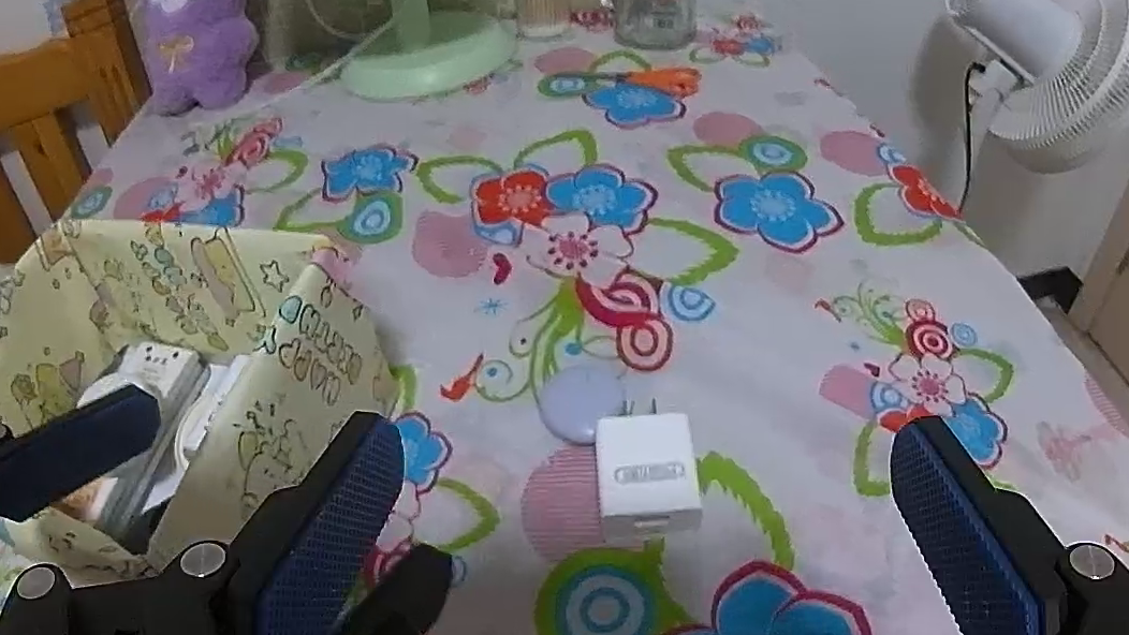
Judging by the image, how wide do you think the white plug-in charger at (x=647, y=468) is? 1.5in
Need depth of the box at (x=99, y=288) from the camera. 10.6in
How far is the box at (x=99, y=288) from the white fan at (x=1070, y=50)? 36.0in
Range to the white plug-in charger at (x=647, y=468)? 9.6in
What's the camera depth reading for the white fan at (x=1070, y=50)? 25.2in
